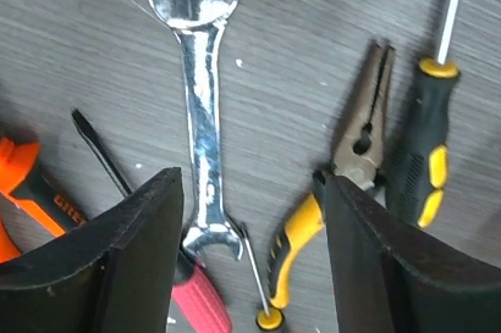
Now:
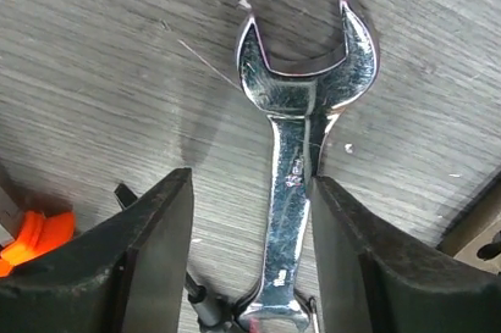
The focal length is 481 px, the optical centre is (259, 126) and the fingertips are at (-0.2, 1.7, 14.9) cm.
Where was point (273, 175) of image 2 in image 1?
[186, 89]
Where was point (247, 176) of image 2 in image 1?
[169, 95]
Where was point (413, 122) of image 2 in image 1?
[281, 37]
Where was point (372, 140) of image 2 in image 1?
[254, 55]
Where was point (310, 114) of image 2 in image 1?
[202, 26]
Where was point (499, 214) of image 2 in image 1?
[359, 109]
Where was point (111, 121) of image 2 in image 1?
[64, 51]
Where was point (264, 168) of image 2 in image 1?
[180, 87]
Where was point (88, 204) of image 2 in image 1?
[50, 134]
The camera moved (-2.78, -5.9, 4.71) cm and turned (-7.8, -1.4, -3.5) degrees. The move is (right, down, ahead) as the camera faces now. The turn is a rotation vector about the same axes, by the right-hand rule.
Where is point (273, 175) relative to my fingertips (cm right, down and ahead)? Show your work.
In image 1: (186, 89)
Lens distortion: small
With the camera's turn undone = (186, 89) rotated by (7.8, 1.4, 3.5) degrees = (201, 18)
Shift in y = 18 − 175 = -157 px
Pixels from centre = 18 − 126 = -108 px
Depth = (focal length × move down − pixels from centre × move ahead) ÷ shift = (481 × (-5.9) − (-108) × 4.71) ÷ (-157) = (-2837.9 − (-508.68)) ÷ (-157) = -2329.22 ÷ (-157) = 14.8 cm
Right of the camera = (x − centre x) × depth ÷ focal length = (273 − 259) × 14.8 ÷ 481 = 0.4 cm
Down from the camera = (y − centre y) × depth ÷ focal length = (175 − 126) × 14.8 ÷ 481 = 1.5 cm
From the fingertips = (right, down, depth) − fingertips = (0.4, 1.5, 14.8) − (-0.2, 1.7, 14.9) = (0.6, -0.2, -0.1) cm
Would the fingertips close on that exact spot? yes
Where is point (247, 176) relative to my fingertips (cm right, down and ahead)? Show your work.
In image 1: (169, 95)
Lens distortion: small
With the camera's turn undone = (169, 95) rotated by (7.8, 1.4, 3.5) degrees = (184, 23)
Shift in y = 23 − 176 = -153 px
Pixels from centre = 23 − 126 = -103 px
Depth = (focal length × move down − pixels from centre × move ahead) ÷ shift = (481 × (-5.9) − (-103) × 4.71) ÷ (-153) = (-2837.9 − (-485.13)) ÷ (-153) = -2352.77 ÷ (-153) = 15.4 cm
Right of the camera = (x − centre x) × depth ÷ focal length = (247 − 259) × 15.4 ÷ 481 = -0.4 cm
Down from the camera = (y − centre y) × depth ÷ focal length = (176 − 126) × 15.4 ÷ 481 = 1.6 cm
From the fingertips = (right, down, depth) − fingertips = (-0.4, 1.6, 15.4) − (-0.2, 1.7, 14.9) = (-0.2, -0.1, 0.5) cm
Would the fingertips close on that exact spot? yes
